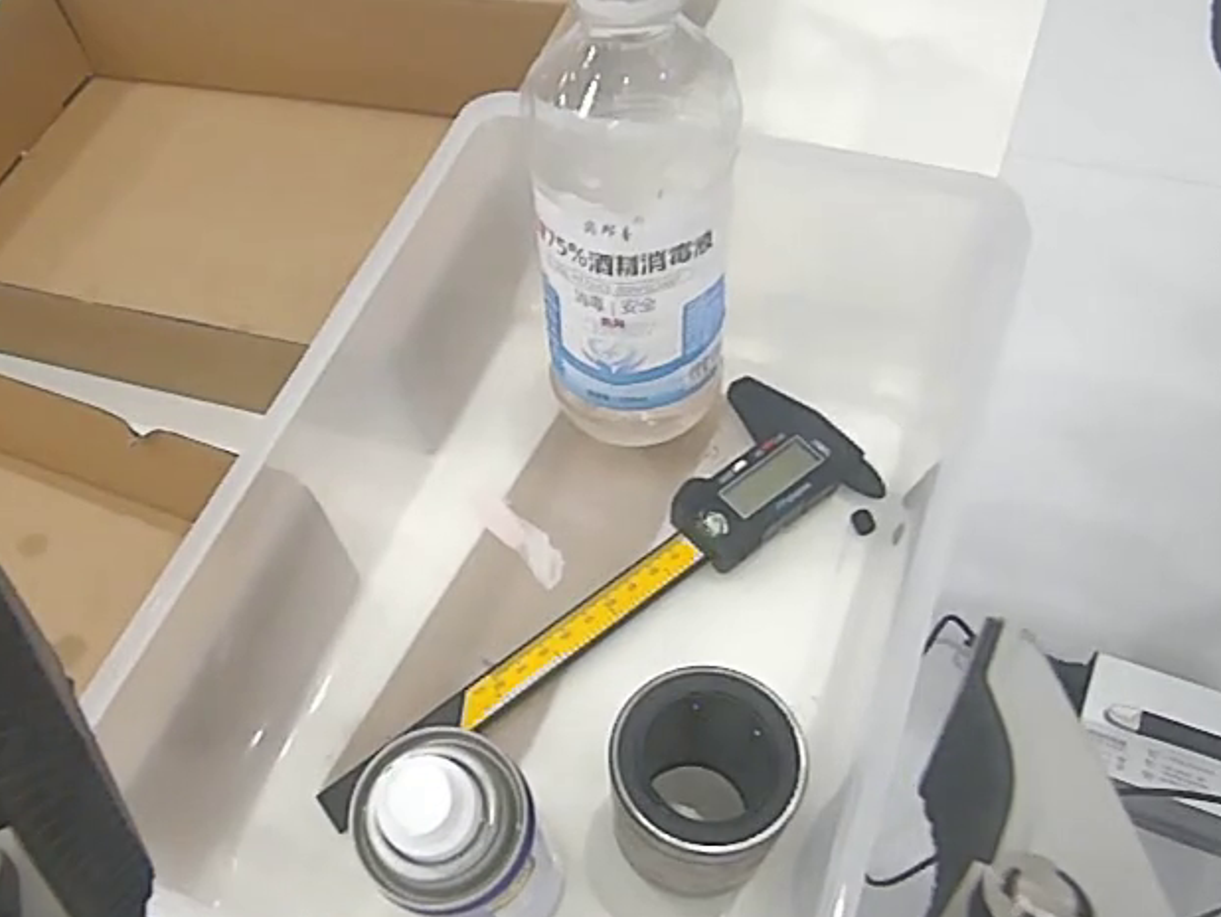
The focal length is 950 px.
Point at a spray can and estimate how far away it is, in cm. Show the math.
Pixel: (445, 813)
Edges: (368, 870), (535, 810)
Size in the image = sqrt((535 - 368)^2 + (870 - 810)^2) = 177 px
True size: about 4.0 cm
Distance = focal length * true size / size in the image = 950 * 4.0 / 177 = 21.5 cm
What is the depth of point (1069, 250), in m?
1.33
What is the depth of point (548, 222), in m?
0.29
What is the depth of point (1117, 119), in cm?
144.0
